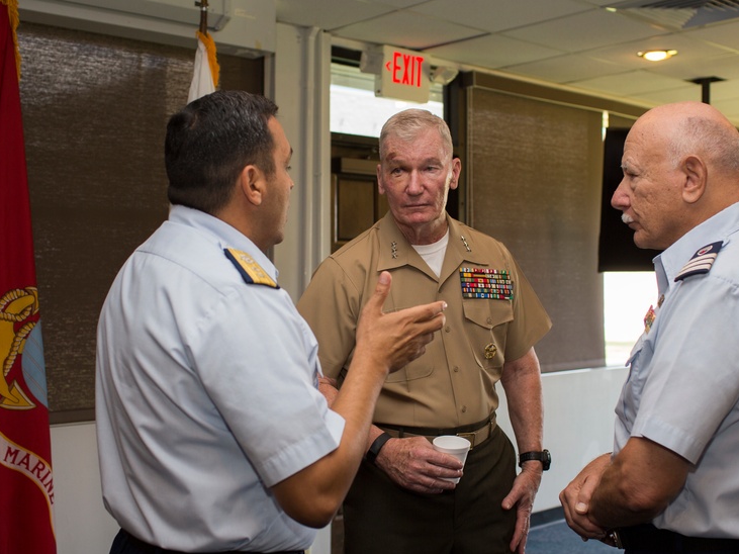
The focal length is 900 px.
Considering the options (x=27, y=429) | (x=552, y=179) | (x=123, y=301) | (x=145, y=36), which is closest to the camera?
(x=123, y=301)

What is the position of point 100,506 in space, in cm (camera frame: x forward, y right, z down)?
(356, -106, 90)

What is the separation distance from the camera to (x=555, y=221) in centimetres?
546

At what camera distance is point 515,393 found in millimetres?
2472

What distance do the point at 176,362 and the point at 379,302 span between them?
14.1 inches

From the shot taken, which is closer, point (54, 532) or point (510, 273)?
point (510, 273)

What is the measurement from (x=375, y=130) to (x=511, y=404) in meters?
2.51

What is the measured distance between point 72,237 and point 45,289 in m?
0.23

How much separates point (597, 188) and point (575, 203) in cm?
24

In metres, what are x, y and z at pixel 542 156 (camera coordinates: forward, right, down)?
(5.38, 1.04, -0.73)

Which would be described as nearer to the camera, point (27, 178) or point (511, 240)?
point (27, 178)

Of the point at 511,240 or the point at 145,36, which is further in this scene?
the point at 511,240

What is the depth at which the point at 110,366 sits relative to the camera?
145 centimetres

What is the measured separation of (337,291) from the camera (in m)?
2.26

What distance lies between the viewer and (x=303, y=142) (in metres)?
4.16

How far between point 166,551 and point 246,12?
2.82m

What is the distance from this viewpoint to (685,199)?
1.70m

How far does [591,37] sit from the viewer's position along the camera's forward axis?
4.34m

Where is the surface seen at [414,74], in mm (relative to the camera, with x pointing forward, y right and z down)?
(4594, 233, -1035)

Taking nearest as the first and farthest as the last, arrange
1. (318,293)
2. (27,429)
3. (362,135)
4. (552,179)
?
1. (318,293)
2. (27,429)
3. (362,135)
4. (552,179)

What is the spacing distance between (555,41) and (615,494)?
10.7ft

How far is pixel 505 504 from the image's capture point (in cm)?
223

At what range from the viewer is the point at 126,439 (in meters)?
1.44
